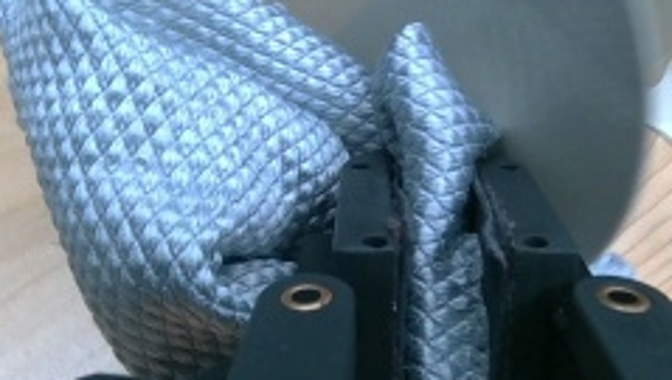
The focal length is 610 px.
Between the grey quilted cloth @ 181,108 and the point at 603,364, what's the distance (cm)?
Approximately 6.8 centimetres
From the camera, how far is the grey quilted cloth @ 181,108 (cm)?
Approximately 9.5 centimetres
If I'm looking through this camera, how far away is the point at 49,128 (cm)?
Approximately 9.3 centimetres
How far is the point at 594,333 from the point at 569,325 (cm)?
Approximately 0.7 centimetres
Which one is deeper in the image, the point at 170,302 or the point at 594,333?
The point at 170,302
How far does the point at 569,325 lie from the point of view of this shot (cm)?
Approximately 7.2 centimetres
